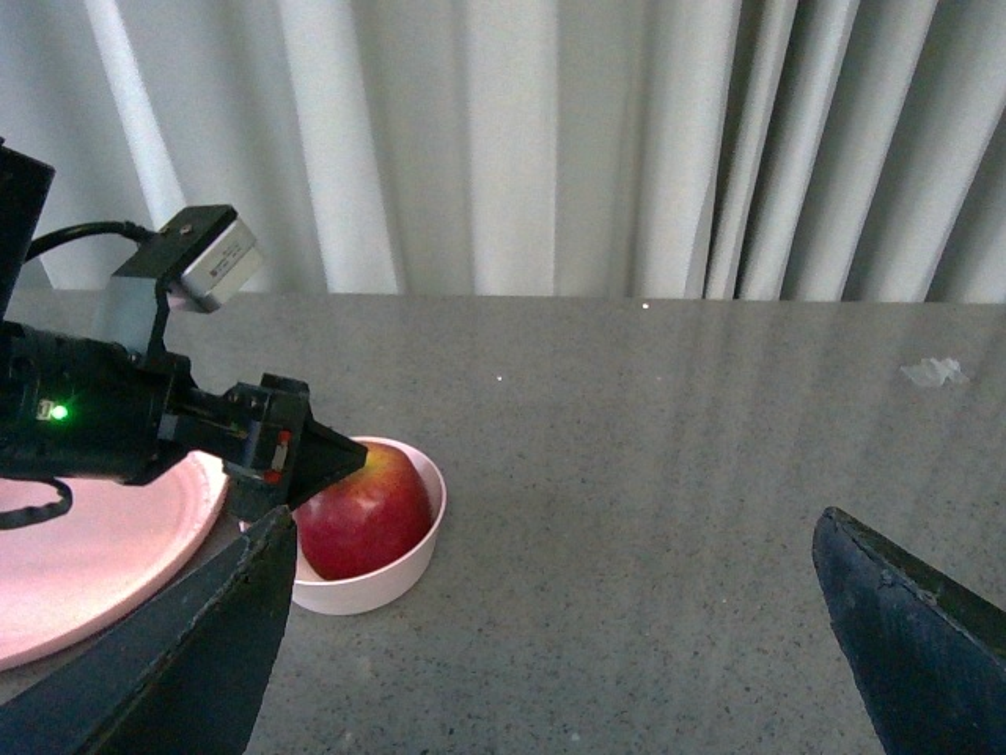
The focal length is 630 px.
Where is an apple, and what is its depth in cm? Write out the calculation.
Location: (368, 518)
Edges: (314, 569), (414, 469)
Apparent span = √((414 − 314)² + (569 − 469)²) = 141 px
True span ≈ 8.0 cm
Depth = focal length × true span ÷ apparent span = 630 × 8.0 ÷ 141 = 35.7 cm
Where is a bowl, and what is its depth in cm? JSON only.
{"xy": [362, 593], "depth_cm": 34.8}
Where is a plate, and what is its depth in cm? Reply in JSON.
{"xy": [79, 570], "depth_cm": 38.8}
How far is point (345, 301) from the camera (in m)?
0.729
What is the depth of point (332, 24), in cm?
58.2
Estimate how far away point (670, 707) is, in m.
0.316
